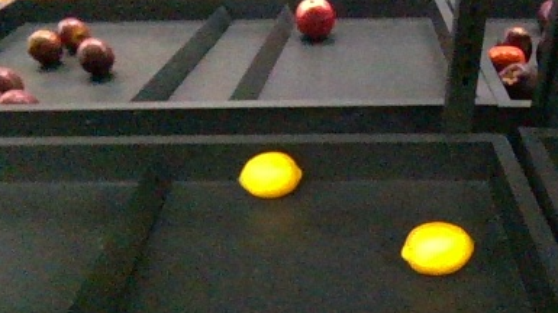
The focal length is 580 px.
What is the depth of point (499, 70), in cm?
119.1
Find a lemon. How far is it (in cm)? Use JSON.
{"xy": [436, 248], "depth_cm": 71.5}
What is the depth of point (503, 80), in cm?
107.1
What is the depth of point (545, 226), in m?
0.714
